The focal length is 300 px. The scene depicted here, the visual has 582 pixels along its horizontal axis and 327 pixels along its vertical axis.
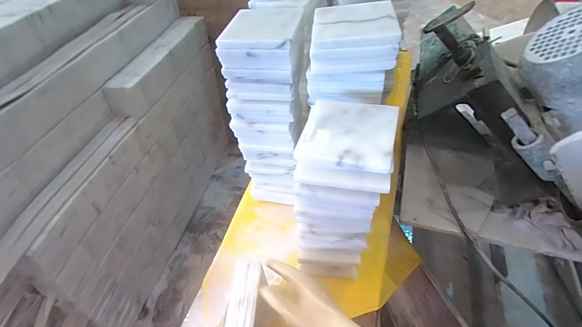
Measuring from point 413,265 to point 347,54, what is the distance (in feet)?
1.739

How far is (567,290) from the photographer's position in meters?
1.193

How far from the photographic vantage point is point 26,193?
2.390 feet

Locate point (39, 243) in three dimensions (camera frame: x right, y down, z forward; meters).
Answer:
(-0.572, 0.181, 0.667)

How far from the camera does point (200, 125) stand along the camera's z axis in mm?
1320

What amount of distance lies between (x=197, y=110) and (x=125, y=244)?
1.979ft

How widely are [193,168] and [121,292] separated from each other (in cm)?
53.9

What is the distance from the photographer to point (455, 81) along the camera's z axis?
52.9 cm

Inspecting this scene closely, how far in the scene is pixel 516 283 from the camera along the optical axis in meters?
1.225

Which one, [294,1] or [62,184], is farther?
[62,184]

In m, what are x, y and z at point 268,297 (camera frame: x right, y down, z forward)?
(-0.031, 0.182, 0.408)

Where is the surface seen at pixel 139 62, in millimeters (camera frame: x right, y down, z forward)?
(-517, -344, 1014)

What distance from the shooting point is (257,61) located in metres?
0.402

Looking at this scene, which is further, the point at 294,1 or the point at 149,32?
the point at 149,32

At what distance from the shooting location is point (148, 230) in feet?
3.417

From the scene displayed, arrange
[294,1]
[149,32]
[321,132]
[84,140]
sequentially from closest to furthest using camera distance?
[321,132] < [294,1] < [84,140] < [149,32]

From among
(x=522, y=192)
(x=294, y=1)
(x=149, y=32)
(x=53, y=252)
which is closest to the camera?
(x=294, y=1)

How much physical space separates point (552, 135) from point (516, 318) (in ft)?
3.695

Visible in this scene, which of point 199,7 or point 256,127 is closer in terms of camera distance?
point 256,127

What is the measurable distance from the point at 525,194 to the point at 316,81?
1.715ft

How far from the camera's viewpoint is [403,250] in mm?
712

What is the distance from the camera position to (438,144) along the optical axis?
0.801 metres

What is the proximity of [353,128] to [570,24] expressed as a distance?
1.295 ft
